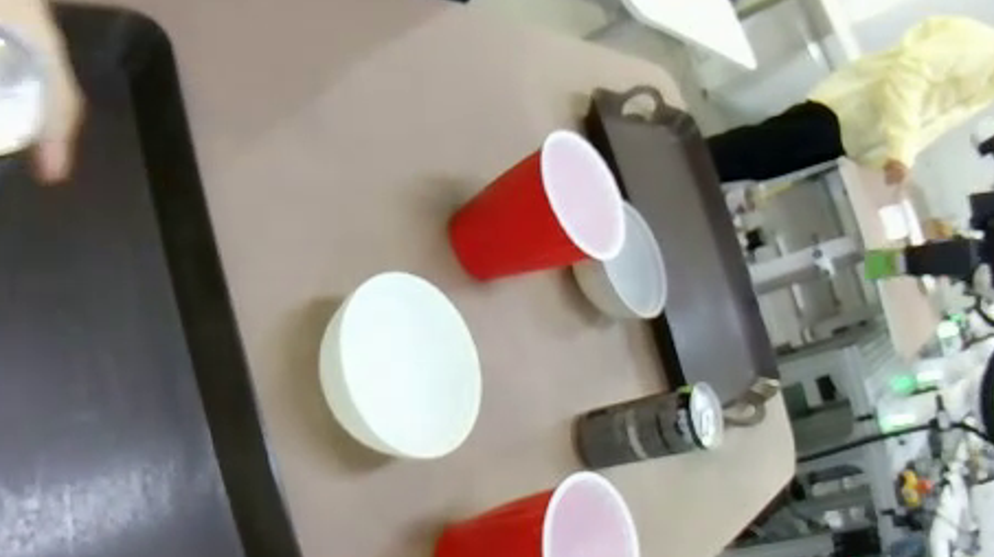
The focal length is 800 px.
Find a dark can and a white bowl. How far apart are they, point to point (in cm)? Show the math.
Dark can: pixel (674, 422), depth ≈ 58.3 cm
White bowl: pixel (402, 367), depth ≈ 46.0 cm
Difference across the image ≈ 20.3 cm
Depth difference = 58.3 − 46.0 = 12.3 cm
Straight-line distance = √(difference across the image² + depth difference²) = √(20.3² + 12.3²) = 23.7 cm
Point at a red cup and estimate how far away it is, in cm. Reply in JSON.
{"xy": [554, 211], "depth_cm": 51.7}
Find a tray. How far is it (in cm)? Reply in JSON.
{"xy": [16, 529], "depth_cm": 31.8}
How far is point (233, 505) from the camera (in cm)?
40.5
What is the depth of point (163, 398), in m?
0.392
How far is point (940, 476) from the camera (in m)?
2.082
